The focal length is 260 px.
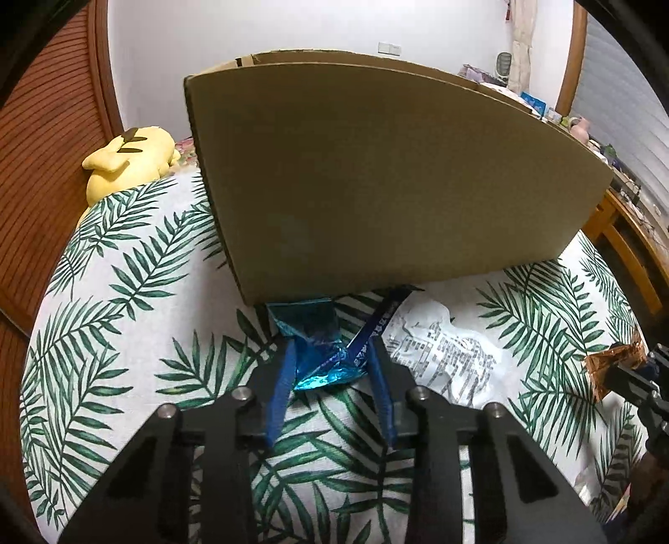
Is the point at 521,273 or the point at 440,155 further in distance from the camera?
the point at 521,273

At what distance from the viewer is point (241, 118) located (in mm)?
61

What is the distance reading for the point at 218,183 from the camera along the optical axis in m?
0.078

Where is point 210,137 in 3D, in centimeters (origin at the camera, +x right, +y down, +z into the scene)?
(-3.7, -4.3, 6.3)

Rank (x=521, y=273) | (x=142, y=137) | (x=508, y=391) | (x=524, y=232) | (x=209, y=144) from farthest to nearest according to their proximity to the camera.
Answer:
(x=142, y=137) > (x=521, y=273) > (x=524, y=232) > (x=508, y=391) > (x=209, y=144)

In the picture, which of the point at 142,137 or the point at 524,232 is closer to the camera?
the point at 524,232

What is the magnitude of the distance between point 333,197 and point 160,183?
250mm

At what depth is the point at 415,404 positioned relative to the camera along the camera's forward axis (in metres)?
0.072

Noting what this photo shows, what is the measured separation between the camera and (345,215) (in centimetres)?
10.2

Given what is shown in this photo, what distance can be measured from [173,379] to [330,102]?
0.145m

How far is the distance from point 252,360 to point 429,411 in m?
0.092

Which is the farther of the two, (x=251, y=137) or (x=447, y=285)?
(x=447, y=285)

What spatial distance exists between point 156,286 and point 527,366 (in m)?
0.259

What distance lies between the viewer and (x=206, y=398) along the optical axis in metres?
0.109

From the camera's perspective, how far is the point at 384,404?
80mm

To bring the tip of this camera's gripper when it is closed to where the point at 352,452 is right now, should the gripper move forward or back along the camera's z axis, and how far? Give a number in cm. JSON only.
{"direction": "back", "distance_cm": 3.1}

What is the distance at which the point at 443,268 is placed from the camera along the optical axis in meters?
0.154

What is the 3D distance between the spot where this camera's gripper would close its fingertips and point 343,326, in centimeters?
1.5

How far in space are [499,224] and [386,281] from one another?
3.09 inches

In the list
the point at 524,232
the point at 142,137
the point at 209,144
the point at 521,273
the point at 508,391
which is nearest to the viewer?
the point at 209,144

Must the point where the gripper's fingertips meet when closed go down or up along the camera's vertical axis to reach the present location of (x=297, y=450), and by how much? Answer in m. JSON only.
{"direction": "down", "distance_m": 0.044}

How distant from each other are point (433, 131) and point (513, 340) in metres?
0.144

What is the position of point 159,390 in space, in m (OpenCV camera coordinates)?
(-0.094, 0.061, 0.106)

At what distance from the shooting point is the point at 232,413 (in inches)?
2.62

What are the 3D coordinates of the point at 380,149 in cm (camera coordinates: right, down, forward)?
(1.6, -4.4, 7.9)

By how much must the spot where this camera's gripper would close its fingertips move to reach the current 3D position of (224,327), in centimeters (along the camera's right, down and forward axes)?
(-6.1, -0.7, 0.5)

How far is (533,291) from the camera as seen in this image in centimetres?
16.9
